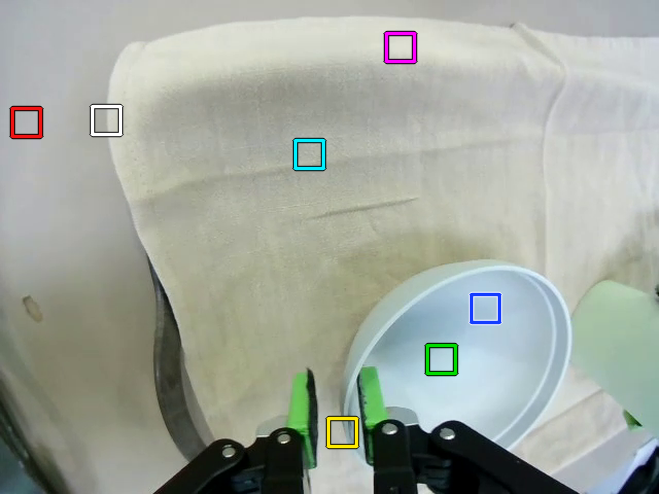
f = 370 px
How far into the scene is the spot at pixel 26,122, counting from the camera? 122 millimetres
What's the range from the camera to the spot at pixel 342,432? 193 millimetres
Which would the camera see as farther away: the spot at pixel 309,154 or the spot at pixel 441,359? The spot at pixel 441,359
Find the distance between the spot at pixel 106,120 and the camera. 134 millimetres
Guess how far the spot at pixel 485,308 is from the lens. 165 millimetres
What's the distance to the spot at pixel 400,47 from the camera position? 150 millimetres
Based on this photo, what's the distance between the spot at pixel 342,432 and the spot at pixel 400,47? 200 millimetres
